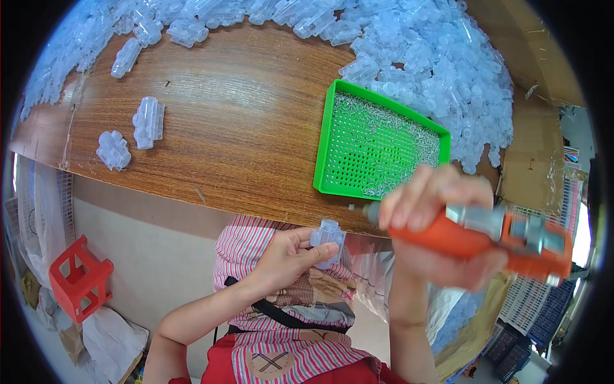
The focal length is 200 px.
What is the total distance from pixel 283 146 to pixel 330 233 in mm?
131

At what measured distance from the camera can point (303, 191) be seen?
0.268 m

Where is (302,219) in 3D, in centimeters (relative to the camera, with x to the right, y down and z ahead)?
(0.0, 2.5, 27.3)

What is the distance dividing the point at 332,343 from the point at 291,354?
0.062 meters

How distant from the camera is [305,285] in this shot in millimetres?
351

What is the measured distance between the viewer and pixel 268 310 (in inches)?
12.30

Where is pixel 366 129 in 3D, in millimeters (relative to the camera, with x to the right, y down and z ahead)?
(94, -104, 259)

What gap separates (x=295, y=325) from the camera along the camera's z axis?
30.4 cm

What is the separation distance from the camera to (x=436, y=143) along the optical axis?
0.293 m

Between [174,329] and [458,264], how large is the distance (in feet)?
1.164

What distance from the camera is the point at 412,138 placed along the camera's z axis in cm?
27.8

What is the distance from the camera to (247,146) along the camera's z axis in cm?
23.9

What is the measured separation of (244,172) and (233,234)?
16.2 centimetres

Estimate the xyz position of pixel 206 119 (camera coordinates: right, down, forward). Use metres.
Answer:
(-0.124, -0.107, 0.218)

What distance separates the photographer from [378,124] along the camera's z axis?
26.0cm

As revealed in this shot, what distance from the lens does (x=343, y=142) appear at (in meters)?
0.255

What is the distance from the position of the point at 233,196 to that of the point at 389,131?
0.248 metres
